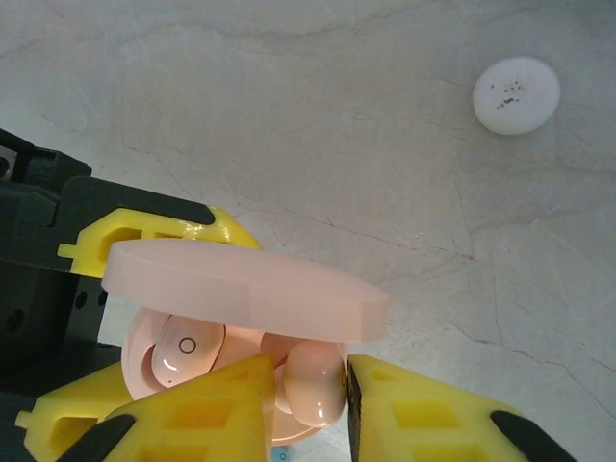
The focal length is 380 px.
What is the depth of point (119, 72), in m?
0.342
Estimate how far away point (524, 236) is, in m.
0.242
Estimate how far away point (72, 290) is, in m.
0.131
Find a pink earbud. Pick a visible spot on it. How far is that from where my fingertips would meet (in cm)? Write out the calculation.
Where the fingertips would meet: at (309, 375), depth ≈ 9.3 cm
Pink earbud: at (189, 344), depth ≈ 9.0 cm
Ahead = object depth - fingertip depth = 9.0 - 9.3 = -0.3 cm
Right of the fingertips ≈ -2.9 cm
Down from the fingertips ≈ -0.8 cm
Straight-line distance = √(ahead² + right² + down²) = √((-0.3)² + (-2.9)² + (-0.8)²) = 3.0 cm
